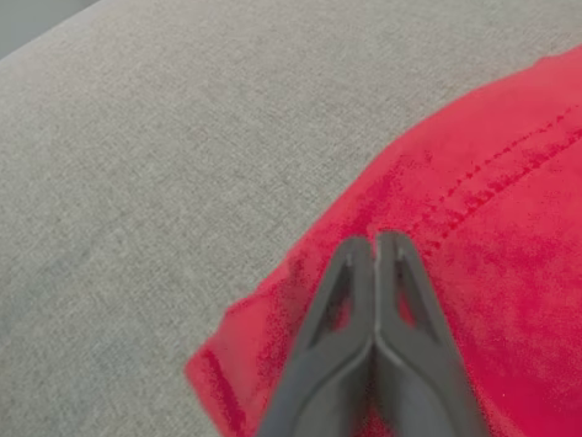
Given the spot at x=37, y=0 and the spot at x=28, y=166, return the one farther from the camera.
The spot at x=37, y=0
Where along the depth axis is the spot at x=132, y=219, counting from the camera?
24cm
Quick one: depth of the spot at x=188, y=421?
17cm
Camera-to-spot at x=105, y=308 range?
22cm
